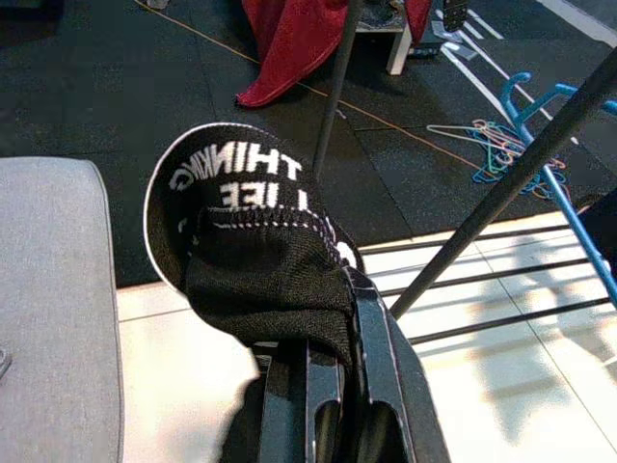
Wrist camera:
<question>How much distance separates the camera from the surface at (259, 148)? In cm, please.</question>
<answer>9.3 cm</answer>
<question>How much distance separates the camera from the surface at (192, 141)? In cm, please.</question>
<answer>9.5 cm</answer>
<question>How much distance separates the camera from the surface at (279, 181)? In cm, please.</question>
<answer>9.1 cm</answer>
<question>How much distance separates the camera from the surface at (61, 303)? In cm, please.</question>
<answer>48.4 cm</answer>
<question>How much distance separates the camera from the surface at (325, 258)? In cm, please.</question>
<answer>8.8 cm</answer>
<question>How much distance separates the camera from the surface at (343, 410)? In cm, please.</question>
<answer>7.1 cm</answer>
